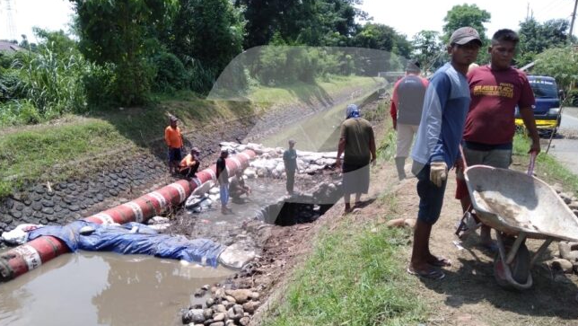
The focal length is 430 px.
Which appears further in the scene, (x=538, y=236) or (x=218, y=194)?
(x=218, y=194)

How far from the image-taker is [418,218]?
11.4 ft

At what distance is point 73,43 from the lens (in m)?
14.7

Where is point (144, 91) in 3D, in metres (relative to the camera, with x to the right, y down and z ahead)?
(-4.57, -2.26, 13.64)

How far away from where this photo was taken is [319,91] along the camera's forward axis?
19316mm

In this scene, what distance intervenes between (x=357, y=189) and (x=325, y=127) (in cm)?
958

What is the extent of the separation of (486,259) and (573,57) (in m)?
10.0

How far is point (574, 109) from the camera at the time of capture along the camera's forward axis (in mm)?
23952

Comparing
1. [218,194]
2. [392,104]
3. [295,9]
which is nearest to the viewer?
[392,104]

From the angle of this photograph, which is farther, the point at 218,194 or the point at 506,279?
the point at 218,194

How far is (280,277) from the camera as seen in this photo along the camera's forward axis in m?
5.73

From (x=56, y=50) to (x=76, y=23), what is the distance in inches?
49.8

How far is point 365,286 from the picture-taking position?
11.6ft

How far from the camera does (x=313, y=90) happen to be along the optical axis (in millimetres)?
18439

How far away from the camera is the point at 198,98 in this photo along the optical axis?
17064 millimetres

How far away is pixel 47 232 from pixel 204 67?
1351cm

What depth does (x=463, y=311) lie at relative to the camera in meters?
3.12

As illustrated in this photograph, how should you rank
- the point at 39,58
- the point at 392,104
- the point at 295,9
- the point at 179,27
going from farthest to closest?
the point at 295,9 > the point at 179,27 > the point at 39,58 > the point at 392,104

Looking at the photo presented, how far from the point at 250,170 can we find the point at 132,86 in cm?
466

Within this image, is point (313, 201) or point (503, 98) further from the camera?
point (313, 201)

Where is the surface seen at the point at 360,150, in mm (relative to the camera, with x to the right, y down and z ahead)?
(1020, -179, 6202)

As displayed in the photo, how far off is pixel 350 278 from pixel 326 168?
8336mm

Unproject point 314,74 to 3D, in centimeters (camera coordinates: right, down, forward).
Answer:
(88, -302, 1491)
